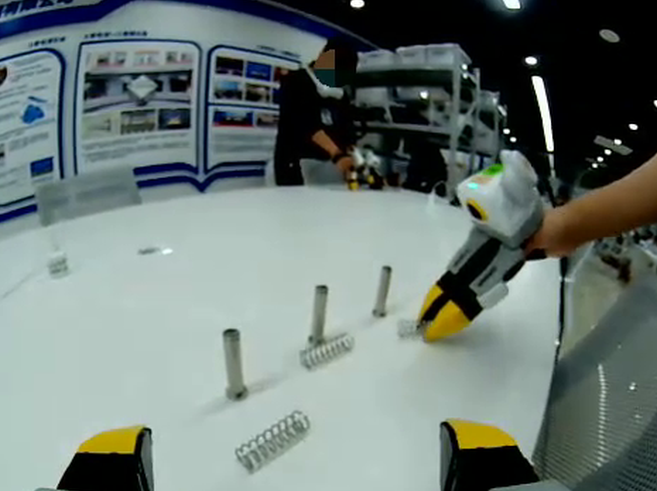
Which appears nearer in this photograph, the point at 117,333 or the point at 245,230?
the point at 117,333

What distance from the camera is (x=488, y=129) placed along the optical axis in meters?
2.864

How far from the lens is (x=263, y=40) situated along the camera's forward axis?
219.4 cm

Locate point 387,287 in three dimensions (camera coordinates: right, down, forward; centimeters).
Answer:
(6.6, 4.5, 32.4)

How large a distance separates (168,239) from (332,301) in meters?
0.388

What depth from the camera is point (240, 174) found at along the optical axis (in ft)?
8.113

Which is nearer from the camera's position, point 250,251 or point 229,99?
point 250,251

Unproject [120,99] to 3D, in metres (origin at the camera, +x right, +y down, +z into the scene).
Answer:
(-1.372, -1.094, 1.534)

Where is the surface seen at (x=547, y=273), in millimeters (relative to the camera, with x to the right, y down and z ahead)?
(532, 42, 580)

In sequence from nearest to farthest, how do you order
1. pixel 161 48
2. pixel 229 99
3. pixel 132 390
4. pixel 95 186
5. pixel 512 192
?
pixel 132 390, pixel 512 192, pixel 95 186, pixel 161 48, pixel 229 99

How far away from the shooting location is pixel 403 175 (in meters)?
2.451

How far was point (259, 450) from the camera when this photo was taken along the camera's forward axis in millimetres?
147

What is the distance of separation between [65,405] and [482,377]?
371 millimetres

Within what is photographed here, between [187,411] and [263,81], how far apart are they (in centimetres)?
273.4

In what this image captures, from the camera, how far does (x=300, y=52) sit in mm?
2516

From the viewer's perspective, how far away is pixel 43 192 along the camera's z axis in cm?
66.0

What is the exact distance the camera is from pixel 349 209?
3.127ft

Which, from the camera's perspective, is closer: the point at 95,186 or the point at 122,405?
the point at 122,405

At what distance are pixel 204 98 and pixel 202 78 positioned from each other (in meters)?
0.172

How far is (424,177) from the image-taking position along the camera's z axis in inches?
87.23

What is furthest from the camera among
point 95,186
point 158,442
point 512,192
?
point 95,186

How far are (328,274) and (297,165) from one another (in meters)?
1.217

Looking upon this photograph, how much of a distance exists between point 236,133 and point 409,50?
5.530 ft
